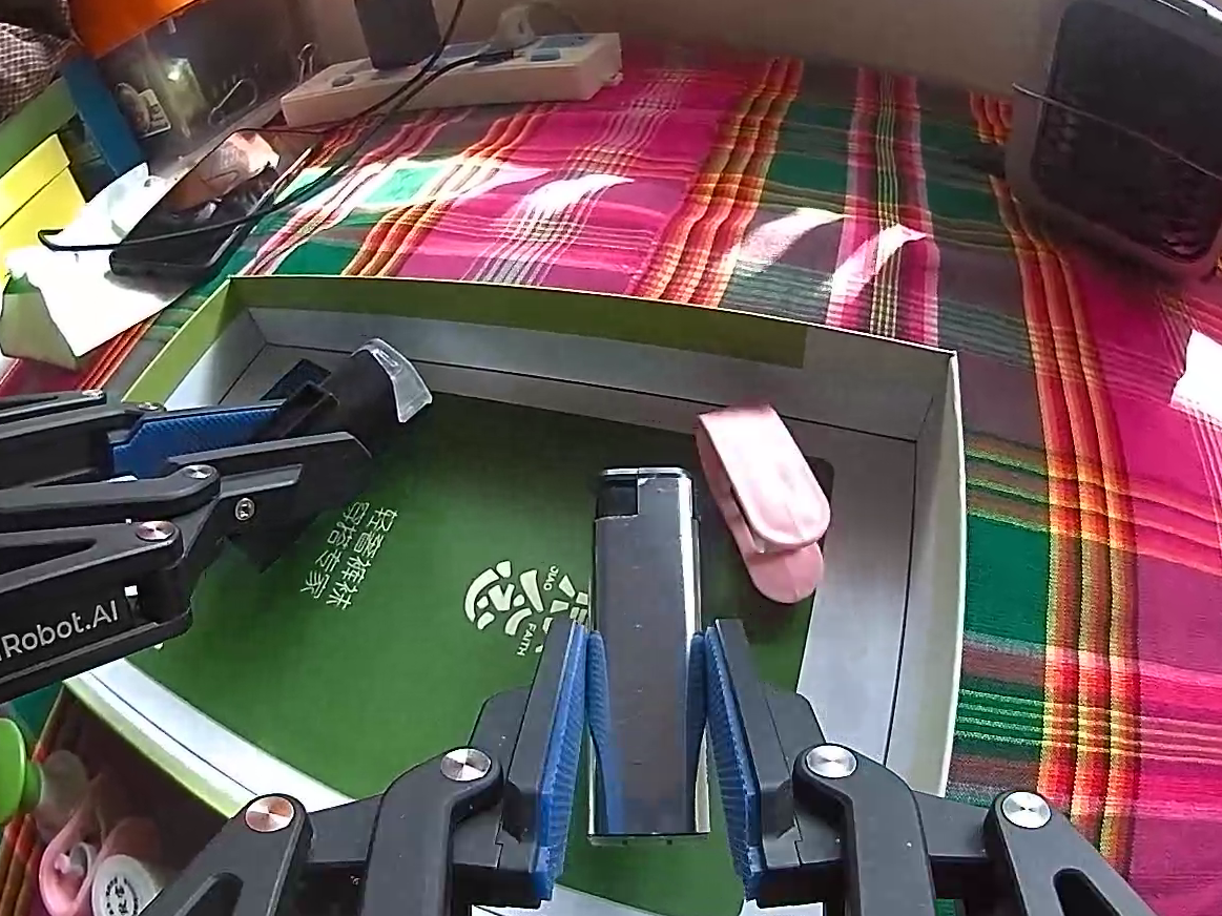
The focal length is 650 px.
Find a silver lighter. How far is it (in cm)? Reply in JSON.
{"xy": [644, 615], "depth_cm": 12.3}
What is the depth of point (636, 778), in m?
0.105
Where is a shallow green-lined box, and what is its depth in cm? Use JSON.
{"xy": [936, 509], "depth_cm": 13.5}
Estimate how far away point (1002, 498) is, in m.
0.161
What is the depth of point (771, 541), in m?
0.130
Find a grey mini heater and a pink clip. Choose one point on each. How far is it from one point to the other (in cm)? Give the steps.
Grey mini heater: pixel (1136, 110), depth ~ 17.3 cm
Pink clip: pixel (763, 499), depth ~ 13.6 cm
Offset across the image ~ 23.6 cm
Depth offset = 17.3 - 13.6 = 3.7 cm
Total distance = sqrt(offset across the image**2 + depth offset**2) = sqrt(23.6**2 + 3.7**2) = 23.9 cm
